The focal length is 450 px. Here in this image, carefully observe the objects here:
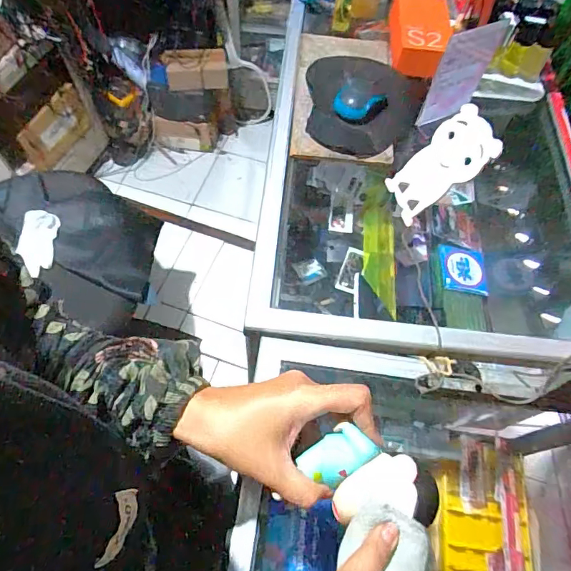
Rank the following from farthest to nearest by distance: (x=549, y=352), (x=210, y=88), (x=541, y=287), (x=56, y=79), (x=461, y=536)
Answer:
1. (x=210, y=88)
2. (x=56, y=79)
3. (x=541, y=287)
4. (x=461, y=536)
5. (x=549, y=352)

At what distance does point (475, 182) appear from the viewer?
1.033m

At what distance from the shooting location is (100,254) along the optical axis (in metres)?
1.070

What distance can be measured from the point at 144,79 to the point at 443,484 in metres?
1.643

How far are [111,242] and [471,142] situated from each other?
0.855 metres

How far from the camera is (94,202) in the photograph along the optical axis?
114.3cm

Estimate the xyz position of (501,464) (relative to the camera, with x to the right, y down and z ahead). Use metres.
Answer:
(0.375, 0.312, 0.776)

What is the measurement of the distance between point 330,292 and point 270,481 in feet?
1.484

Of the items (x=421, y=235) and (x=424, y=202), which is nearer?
(x=424, y=202)

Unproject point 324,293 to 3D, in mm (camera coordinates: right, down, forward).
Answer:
(65, 14, 741)

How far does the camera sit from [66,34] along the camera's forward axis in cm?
139.3

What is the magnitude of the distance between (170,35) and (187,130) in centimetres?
33.4

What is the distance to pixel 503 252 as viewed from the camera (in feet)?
3.278

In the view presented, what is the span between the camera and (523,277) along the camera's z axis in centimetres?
96.2

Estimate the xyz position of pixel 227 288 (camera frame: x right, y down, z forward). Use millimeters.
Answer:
(-205, 9, 1568)

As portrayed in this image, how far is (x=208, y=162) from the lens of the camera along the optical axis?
1882mm

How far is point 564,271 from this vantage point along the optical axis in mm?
919

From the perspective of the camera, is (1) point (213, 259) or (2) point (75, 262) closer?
(2) point (75, 262)

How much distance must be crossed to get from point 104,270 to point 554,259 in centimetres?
99.4

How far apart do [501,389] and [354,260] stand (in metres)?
0.336

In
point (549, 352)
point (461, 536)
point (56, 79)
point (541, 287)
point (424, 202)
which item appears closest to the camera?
point (549, 352)

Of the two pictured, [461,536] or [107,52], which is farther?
[107,52]

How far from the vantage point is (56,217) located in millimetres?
1056
